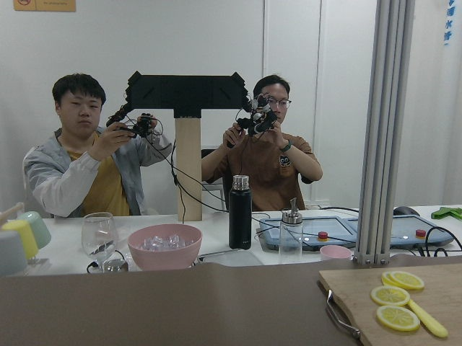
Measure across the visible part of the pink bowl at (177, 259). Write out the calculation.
Real size ≈ 17.3 cm
Edges: (128, 247), (199, 247)
Apparent size = 199 − 128 = 71 px
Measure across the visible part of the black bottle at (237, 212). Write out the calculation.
Real size ≈ 6.6 cm
Edges: (229, 212), (250, 212)
Apparent size = 250 − 229 = 21 px
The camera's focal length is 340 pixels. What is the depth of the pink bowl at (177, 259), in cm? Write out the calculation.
Depth = focal length × real size / apparent size = 340 × 17.3 / 71 = 82.8 cm
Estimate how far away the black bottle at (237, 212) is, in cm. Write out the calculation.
Depth = focal length × real size / apparent size = 340 × 6.6 / 21 = 106.9 cm
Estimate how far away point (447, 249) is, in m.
1.025
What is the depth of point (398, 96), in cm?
64.5
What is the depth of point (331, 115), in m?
2.626
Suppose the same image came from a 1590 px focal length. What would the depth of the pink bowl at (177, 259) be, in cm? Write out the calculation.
Depth = focal length × real size / apparent size = 1590 × 17.3 / 71 = 387.4 cm
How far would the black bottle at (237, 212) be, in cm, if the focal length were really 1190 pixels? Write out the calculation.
Depth = focal length × real size / apparent size = 1190 × 6.6 / 21 = 374.0 cm
